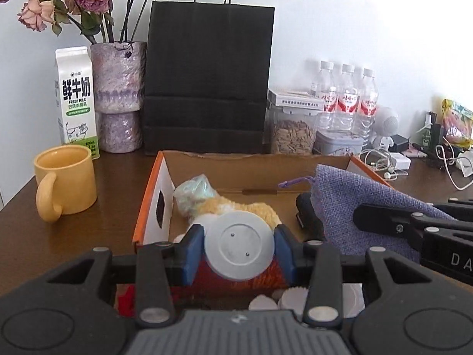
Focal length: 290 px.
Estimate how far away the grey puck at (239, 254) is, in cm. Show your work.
True size ≈ 3.7 cm
Opposite edges: (239, 210), (239, 281)
Size in pixels = 281 − 210 = 71 px
Distance = focal length × true size / size in pixels = 290 × 3.7 / 71 = 15.1 cm
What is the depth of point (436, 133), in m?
0.73
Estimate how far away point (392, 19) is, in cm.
64.5
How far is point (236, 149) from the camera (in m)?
0.61
